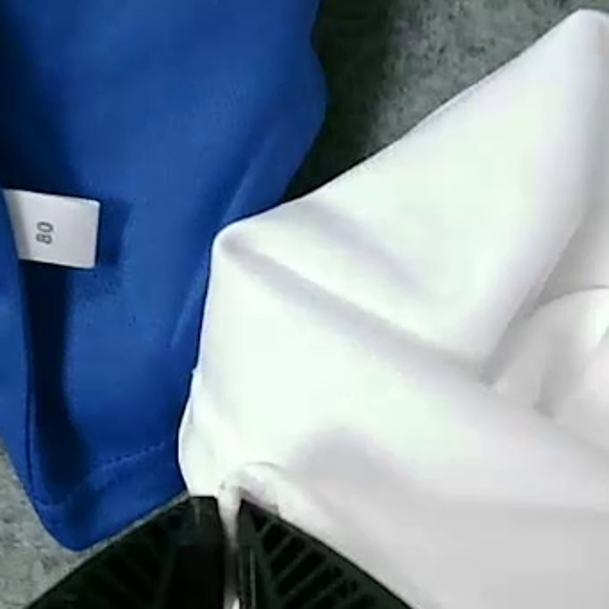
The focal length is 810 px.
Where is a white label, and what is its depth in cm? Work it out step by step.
Pixel: (54, 227)
Opposite edges: (12, 224), (96, 235)
Size in the image = √((96 - 12)² + (235 - 224)²) = 85 px
Actual size ≈ 1.6 cm
Depth = focal length · actual size / size in the image = 810 · 1.6 / 85 = 15.2 cm
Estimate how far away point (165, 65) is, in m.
0.150
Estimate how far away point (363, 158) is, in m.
0.185
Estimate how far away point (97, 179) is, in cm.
15.9
